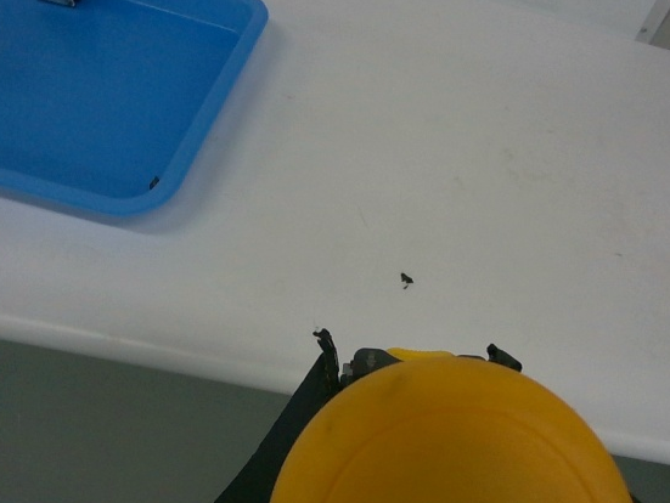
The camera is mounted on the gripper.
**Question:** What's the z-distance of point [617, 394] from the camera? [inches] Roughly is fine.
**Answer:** Around 13in.

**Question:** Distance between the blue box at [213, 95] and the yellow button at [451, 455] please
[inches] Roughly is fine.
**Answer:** About 14in, straight-line.

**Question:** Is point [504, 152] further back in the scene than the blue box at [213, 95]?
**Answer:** yes

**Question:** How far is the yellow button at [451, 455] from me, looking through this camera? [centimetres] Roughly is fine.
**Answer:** Maybe 6cm.

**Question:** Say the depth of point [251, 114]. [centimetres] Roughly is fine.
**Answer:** I'd estimate 40cm.

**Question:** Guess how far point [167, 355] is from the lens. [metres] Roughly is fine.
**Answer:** Looks like 0.29m.

